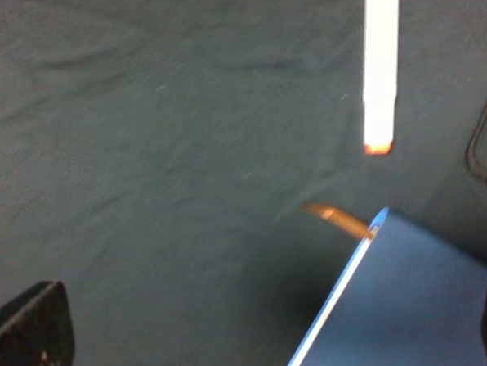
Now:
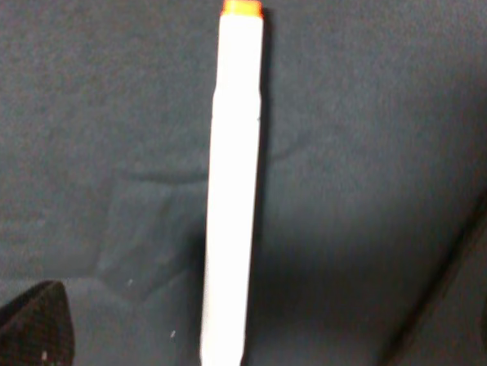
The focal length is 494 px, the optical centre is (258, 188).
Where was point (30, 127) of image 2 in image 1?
out of view
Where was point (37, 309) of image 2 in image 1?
on the gripper
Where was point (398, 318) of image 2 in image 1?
[485, 80]
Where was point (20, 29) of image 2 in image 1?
out of view
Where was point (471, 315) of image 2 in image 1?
on the gripper
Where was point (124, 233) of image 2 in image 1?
[302, 31]
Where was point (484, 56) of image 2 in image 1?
out of view
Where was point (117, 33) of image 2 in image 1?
out of view
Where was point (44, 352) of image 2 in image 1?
on the gripper
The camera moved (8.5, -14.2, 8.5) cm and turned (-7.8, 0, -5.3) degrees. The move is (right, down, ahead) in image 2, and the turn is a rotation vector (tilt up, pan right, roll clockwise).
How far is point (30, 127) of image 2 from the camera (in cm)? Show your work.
Same point in image 1: out of view, so can't triangulate
Depth ≈ 17.6 cm
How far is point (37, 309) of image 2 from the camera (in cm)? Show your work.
Same point in image 1: it moves with the camera, so can't triangulate
Depth ≈ 10.3 cm
